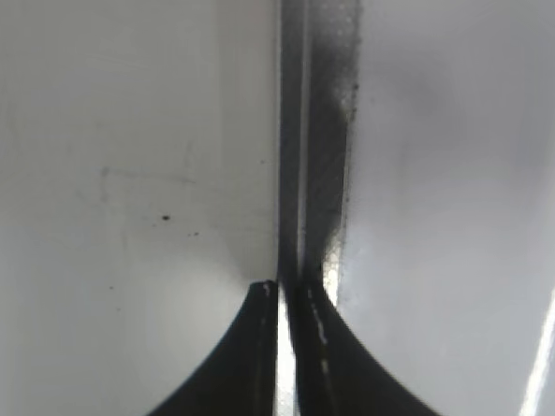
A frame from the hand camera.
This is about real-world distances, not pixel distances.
Going straight from the spot at pixel 445,374 to the spot at pixel 236,231 covers 7.1cm.
When the spot at pixel 262,78 and the spot at pixel 445,374 are compared by distance to the camera, the closer is the spot at pixel 262,78.
The spot at pixel 299,150 and the spot at pixel 405,350 sit about 6.4cm from each other.
Looking at the spot at pixel 405,350 and the spot at pixel 299,150, what sits nearer the lens is the spot at pixel 299,150.
Along the camera's viewing axis, the spot at pixel 260,287 is 11.3cm out.
Measured in 3D, the distance from the spot at pixel 260,287 to the spot at pixel 272,338 is 2.2cm.
Along the camera's viewing axis, the spot at pixel 236,231 is 11.2cm out.
The depth of the spot at pixel 272,338 is 9.3cm.
